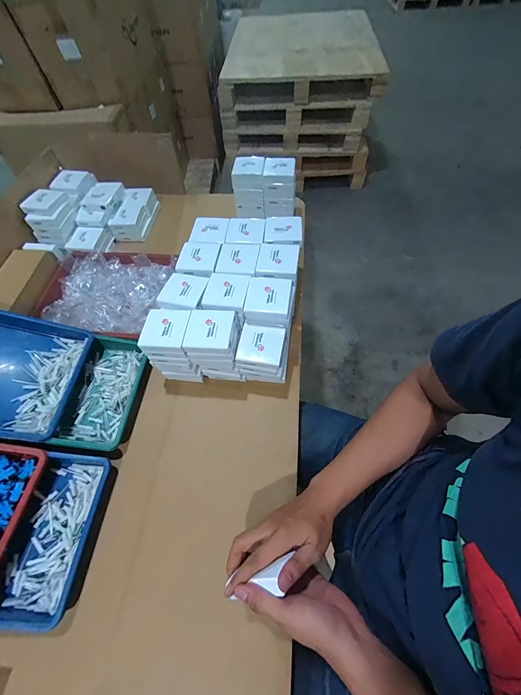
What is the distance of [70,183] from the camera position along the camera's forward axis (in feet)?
2.676

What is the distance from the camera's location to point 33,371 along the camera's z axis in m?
0.581

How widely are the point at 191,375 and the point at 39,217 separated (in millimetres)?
600

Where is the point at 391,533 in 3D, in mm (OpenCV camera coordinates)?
(181, 257, 392)

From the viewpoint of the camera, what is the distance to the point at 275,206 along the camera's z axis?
0.822m

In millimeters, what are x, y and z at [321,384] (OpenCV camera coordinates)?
(298, 177, 1376)

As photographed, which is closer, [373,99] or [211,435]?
[211,435]

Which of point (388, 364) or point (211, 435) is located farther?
point (388, 364)

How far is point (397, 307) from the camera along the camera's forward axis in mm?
1542

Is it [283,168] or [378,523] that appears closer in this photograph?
[378,523]

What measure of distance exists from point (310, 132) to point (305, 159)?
0.535ft

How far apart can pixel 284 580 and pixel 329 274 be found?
161.9 centimetres

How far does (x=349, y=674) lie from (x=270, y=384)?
0.421 metres

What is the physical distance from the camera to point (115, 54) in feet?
3.829

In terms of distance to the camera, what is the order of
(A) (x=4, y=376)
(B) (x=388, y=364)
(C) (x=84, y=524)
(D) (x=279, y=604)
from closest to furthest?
(D) (x=279, y=604) < (C) (x=84, y=524) < (A) (x=4, y=376) < (B) (x=388, y=364)

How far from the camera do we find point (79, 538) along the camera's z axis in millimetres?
485

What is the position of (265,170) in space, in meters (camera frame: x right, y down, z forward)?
(0.014, -0.480, 0.770)

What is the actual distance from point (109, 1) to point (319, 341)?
5.255ft

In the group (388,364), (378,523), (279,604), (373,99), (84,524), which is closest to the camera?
(279,604)

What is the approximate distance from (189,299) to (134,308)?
0.747 ft

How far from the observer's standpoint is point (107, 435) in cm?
57.0

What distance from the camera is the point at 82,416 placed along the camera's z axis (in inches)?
22.90

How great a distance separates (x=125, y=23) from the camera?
1.113m
